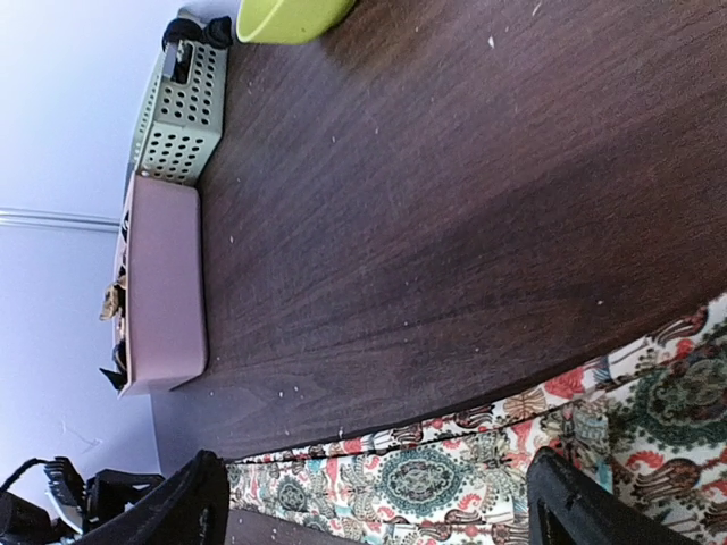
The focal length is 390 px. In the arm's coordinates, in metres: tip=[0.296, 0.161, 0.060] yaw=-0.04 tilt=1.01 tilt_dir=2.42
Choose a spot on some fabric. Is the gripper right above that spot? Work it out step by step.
Fabric: pixel (637, 417)
Going straight down, the gripper lands at: (486, 436)
Offset right in the picture ≈ 0.053 m
Offset up in the picture ≈ 0.011 m
Picture right, in the arm's axes = (cos(yaw), sin(yaw)) = (cos(-0.04), sin(-0.04)) = (0.999, -0.040)
Picture up, in the arm's axes = (-sin(yaw), cos(yaw)) = (0.040, 0.999)
Move = offset right × picture right + offset up × picture up = 0.053 × (0.999, -0.040) + 0.011 × (0.040, 0.999) = (0.053, 0.009) m
New position = tip + move = (0.296, 0.161) + (0.053, 0.009) = (0.349, 0.170) m
Length of the move = √(0.053² + 0.009²) = 0.054 m
Lined up (within 0.02 m)? 0.054 ≥ 0.02, so no
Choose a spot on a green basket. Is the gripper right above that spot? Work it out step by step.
Green basket: pixel (177, 133)
Going straight down, the gripper lands at: (486, 436)
Offset right in the picture ≈ -0.294 m
Offset up in the picture ≈ 0.233 m
Picture right, in the arm's axes = (cos(yaw), sin(yaw)) = (cos(-0.04), sin(-0.04)) = (0.999, -0.040)
Picture up, in the arm's axes = (-sin(yaw), cos(yaw)) = (0.040, 0.999)
Move = offset right × picture right + offset up × picture up = -0.294 × (0.999, -0.040) + 0.233 × (0.040, 0.999) = (-0.284, 0.245) m
New position = tip + move = (0.296, 0.161) + (-0.284, 0.245) = (0.012, 0.406) m
Length of the move = √((-0.284)² + 0.245²) = 0.375 m
Lined up (within 0.02 m)? 0.375 ≥ 0.02, so no
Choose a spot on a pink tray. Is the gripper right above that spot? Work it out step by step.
Pink tray: pixel (165, 301)
Going straight down, the gripper lands at: (486, 436)
Offset right in the picture ≈ -0.314 m
Offset up in the picture ≈ 0.065 m
Picture right, in the arm's axes = (cos(yaw), sin(yaw)) = (cos(-0.04), sin(-0.04)) = (0.999, -0.040)
Picture up, in the arm's axes = (-sin(yaw), cos(yaw)) = (0.040, 0.999)
Move = offset right × picture right + offset up × picture up = -0.314 × (0.999, -0.040) + 0.065 × (0.040, 0.999) = (-0.311, 0.077) m
New position = tip + move = (0.296, 0.161) + (-0.311, 0.077) = (-0.015, 0.238) m
Length of the move = √((-0.311)² + 0.077²) = 0.320 m
Lined up (within 0.02 m)? 0.320 ≥ 0.02, so no
